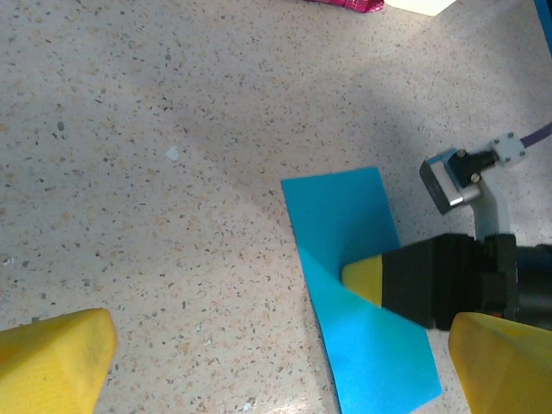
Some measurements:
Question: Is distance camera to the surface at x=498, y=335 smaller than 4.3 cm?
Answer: no

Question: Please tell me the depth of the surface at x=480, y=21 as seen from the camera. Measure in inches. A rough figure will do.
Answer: The range from the camera to the surface at x=480, y=21 is 19 in.

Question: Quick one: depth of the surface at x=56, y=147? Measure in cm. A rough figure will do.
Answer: The camera sees the surface at x=56, y=147 at a depth of 19 cm.

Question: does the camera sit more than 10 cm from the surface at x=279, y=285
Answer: yes

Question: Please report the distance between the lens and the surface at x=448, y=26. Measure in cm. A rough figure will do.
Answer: The estimated depth of the surface at x=448, y=26 from the camera is 43 cm.

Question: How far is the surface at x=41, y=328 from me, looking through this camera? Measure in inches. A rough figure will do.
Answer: Relative to the camera, the surface at x=41, y=328 sits at a depth of 3 in.

